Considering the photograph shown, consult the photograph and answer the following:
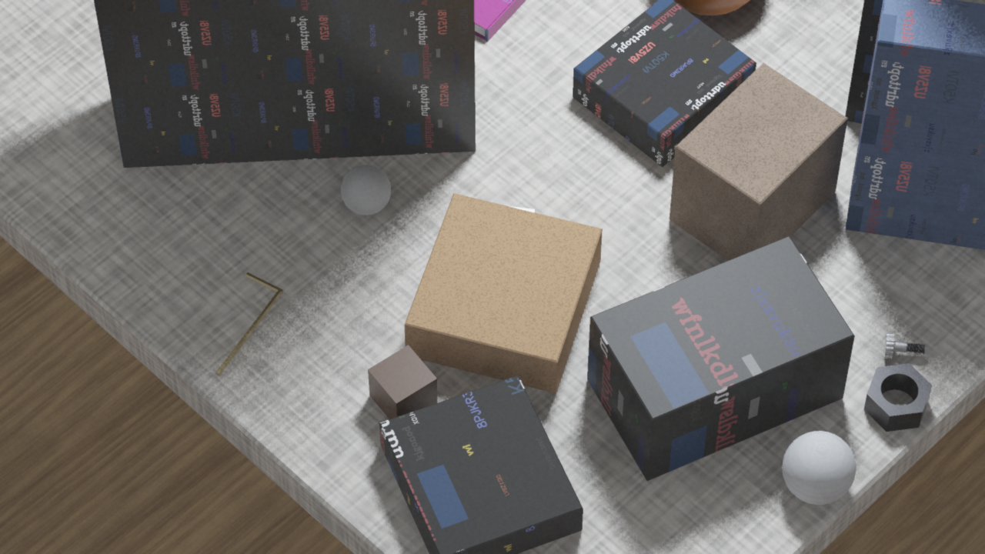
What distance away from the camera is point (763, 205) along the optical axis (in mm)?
1609

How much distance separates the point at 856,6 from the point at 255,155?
0.381 meters

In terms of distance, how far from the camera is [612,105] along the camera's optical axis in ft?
5.594

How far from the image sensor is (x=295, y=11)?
1596mm

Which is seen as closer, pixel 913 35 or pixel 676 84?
pixel 913 35

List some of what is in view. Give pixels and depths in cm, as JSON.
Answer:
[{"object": "ball", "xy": [819, 468], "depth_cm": 154.9}, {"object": "hex key", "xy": [256, 321], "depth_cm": 164.3}]

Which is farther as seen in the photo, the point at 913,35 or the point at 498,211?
the point at 498,211

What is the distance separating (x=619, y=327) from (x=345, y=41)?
22.6 cm

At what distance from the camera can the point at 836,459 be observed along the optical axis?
1.551m

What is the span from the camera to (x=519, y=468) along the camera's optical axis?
5.125 feet

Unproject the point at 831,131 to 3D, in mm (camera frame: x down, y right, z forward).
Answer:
(-82, 191, 1631)

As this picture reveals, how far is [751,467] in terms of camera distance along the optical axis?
62.67 inches

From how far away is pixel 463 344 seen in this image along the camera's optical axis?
1604 millimetres

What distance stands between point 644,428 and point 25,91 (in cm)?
45.1

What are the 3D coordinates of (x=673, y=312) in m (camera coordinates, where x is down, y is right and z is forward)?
(0.019, 0.098, 1.571)

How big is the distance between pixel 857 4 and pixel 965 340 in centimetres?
24.9

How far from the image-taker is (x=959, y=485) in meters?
2.350
